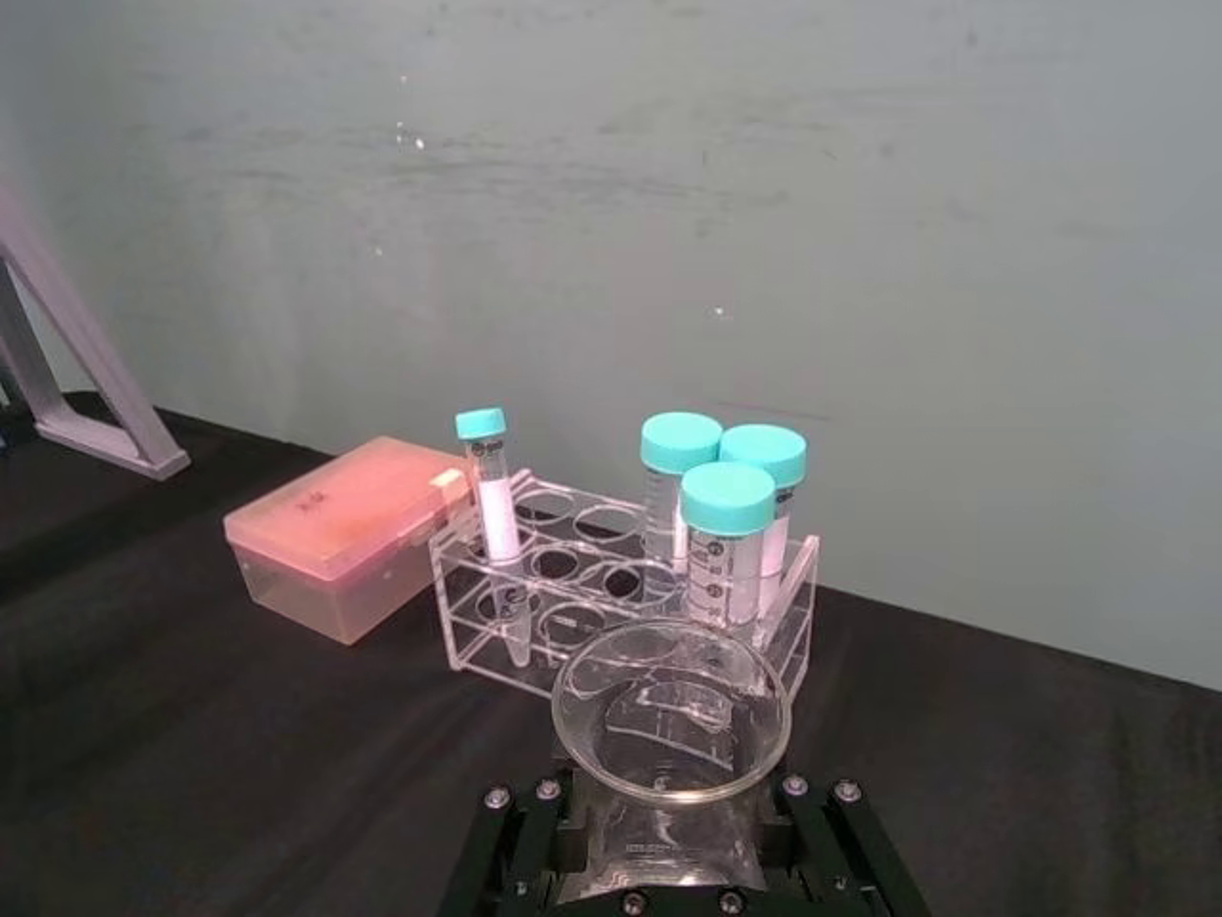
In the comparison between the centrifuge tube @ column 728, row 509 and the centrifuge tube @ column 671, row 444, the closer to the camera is the centrifuge tube @ column 728, row 509.
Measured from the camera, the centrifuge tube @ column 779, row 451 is 290mm away.
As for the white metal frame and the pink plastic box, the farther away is the white metal frame.
